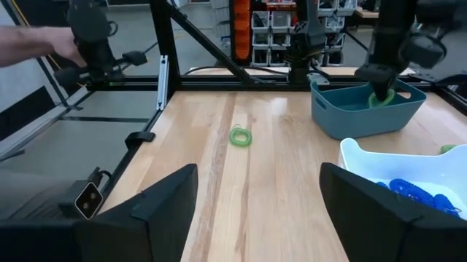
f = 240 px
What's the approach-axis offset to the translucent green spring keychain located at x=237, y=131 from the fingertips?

Roughly 397 millimeters

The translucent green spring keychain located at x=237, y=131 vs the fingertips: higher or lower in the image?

Higher

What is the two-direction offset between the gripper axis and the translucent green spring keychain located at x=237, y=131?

Left: 5 millimeters / down: 126 millimeters

